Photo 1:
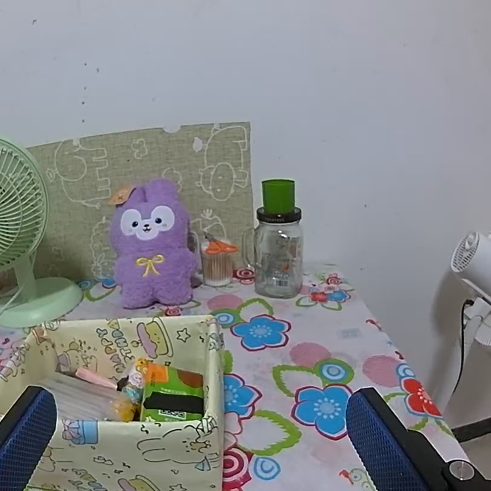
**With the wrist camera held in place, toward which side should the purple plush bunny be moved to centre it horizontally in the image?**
right

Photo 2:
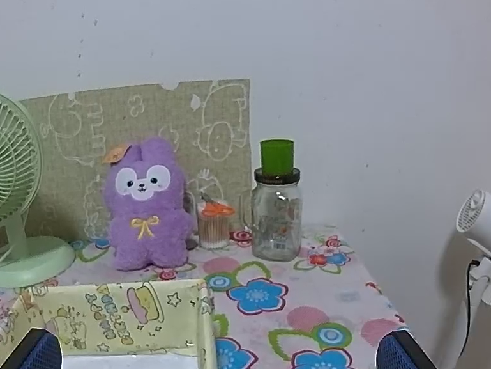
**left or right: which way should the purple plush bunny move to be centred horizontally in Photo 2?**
right

